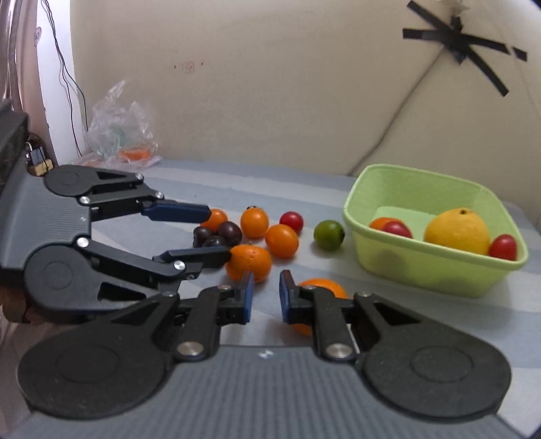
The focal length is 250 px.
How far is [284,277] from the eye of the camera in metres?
0.128

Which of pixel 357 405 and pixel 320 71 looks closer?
pixel 357 405

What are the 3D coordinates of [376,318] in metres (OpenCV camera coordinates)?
(0.036, 0.033, 0.070)

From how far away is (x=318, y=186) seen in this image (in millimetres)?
390

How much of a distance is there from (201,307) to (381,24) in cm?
43.6

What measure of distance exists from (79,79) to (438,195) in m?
1.080

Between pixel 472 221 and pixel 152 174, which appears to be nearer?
pixel 472 221

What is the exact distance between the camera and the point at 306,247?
0.819 feet

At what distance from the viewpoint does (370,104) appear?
357 mm

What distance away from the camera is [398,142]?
36.6cm

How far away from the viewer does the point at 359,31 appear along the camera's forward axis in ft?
0.977

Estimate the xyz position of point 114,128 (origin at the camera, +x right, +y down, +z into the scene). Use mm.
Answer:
(-400, -236, 563)

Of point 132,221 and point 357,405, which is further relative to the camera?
point 132,221

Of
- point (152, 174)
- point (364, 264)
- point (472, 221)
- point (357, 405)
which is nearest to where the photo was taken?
point (357, 405)

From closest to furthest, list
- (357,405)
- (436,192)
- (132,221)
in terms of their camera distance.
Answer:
(357,405) < (436,192) < (132,221)

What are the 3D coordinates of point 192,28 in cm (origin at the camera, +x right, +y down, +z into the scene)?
(-14.9, -39.7, 40.6)

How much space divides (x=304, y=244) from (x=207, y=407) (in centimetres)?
22.3

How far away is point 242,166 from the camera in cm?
50.5

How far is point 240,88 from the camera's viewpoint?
0.442 m

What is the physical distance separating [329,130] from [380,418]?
0.435 meters

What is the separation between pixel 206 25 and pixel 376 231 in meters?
0.497

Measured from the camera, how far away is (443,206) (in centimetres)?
26.6

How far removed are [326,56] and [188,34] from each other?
0.301 meters
